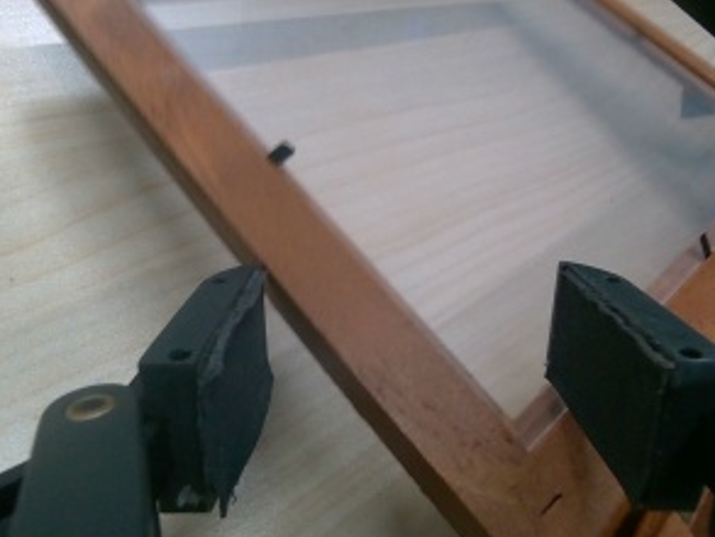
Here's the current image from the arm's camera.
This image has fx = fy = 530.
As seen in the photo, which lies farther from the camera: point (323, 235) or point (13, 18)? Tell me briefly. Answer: Point (13, 18) is further.
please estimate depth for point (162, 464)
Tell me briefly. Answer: Approximately 0.066 m.
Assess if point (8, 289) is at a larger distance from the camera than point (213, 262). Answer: no
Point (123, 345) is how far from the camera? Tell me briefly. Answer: The depth is 0.125 m.
